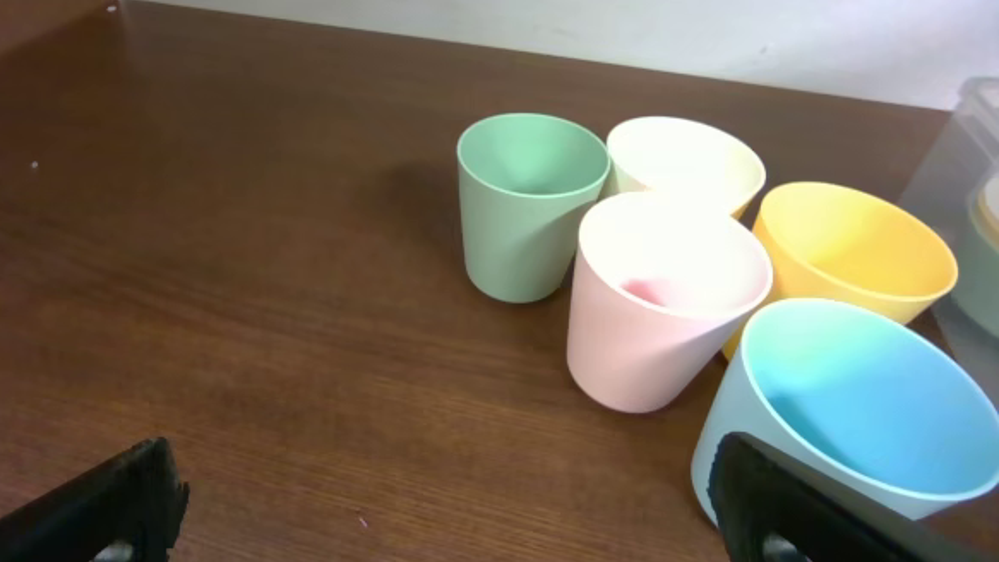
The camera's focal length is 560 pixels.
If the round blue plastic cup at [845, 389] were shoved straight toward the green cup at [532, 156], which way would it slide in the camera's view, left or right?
left
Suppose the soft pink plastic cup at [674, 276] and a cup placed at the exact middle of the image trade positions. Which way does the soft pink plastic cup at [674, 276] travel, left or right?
left
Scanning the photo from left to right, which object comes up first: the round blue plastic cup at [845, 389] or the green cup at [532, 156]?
the green cup
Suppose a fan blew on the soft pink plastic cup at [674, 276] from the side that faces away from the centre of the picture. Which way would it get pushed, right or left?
left
